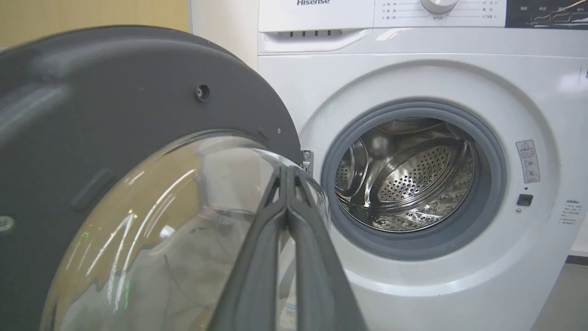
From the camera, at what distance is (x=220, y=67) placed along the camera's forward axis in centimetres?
22.8

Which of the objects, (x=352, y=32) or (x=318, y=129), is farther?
(x=318, y=129)

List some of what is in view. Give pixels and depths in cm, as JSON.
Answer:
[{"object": "door", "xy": [115, 105], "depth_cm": 16.1}]

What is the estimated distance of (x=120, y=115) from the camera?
0.543ft

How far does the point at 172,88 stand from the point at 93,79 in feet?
0.187

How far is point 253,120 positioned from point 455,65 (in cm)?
33.0

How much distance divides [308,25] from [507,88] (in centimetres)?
33.5

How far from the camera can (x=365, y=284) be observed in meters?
0.504

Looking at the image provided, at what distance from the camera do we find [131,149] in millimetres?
177

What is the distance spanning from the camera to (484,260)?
0.434 metres

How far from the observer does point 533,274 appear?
1.317 feet

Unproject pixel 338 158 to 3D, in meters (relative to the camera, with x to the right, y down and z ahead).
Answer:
(0.093, -0.004, 0.443)

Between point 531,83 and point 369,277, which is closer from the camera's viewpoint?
point 531,83

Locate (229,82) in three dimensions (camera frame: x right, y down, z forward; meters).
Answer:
(-0.066, -0.084, 0.240)

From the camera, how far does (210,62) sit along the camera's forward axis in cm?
21.8

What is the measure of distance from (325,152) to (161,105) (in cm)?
31.8

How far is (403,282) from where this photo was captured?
492 mm

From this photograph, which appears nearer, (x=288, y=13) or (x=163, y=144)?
(x=163, y=144)
